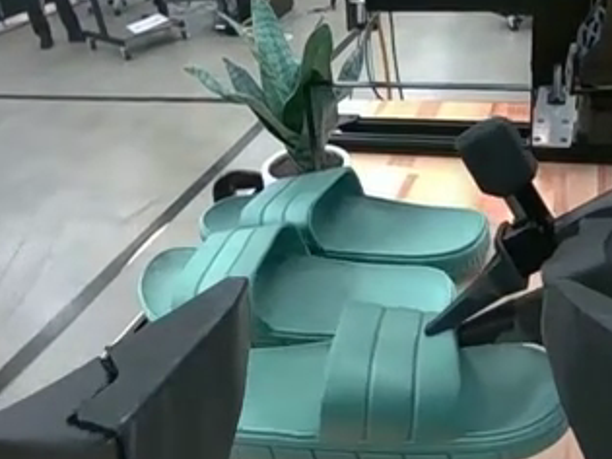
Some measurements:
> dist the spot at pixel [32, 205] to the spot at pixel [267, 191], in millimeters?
2533 mm
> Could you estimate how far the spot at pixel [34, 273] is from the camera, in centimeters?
242 cm
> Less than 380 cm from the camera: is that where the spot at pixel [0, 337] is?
Yes
